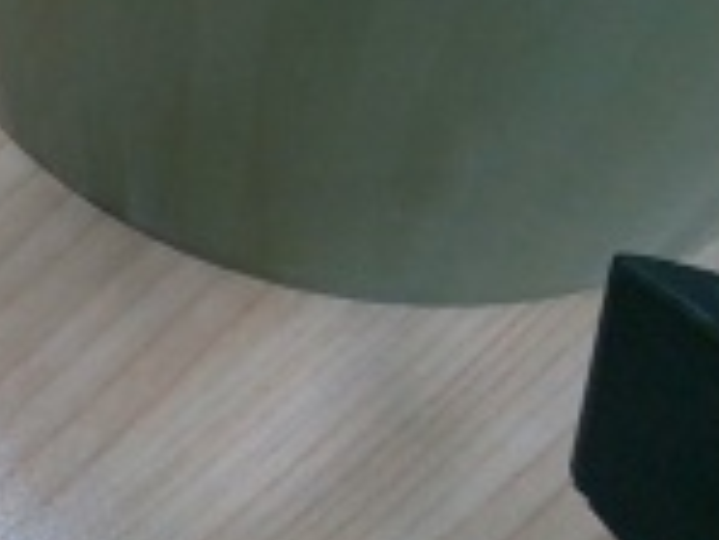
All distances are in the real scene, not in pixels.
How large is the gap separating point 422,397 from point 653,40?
5.7 cm

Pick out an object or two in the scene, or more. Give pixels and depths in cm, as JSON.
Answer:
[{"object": "bucket wall", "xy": [398, 2], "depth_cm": 10.7}]

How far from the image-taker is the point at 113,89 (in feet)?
0.431

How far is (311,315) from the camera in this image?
0.504 ft

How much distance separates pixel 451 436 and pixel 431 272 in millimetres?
22

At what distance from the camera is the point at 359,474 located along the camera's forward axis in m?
0.141

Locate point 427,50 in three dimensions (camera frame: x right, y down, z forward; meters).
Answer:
(0.006, -0.022, 0.112)

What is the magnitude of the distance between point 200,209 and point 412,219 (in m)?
0.029

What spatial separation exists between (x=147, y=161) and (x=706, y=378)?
0.252 ft

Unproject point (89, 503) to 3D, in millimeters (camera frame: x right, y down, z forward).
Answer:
(-35, 30, 131)

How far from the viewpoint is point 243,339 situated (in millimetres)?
149

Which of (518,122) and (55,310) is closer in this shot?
(518,122)

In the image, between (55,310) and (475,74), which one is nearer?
(475,74)

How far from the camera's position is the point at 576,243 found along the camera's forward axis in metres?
0.149

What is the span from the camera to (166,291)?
0.151m

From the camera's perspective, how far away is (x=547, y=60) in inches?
4.47

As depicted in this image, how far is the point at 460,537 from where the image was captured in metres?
0.139
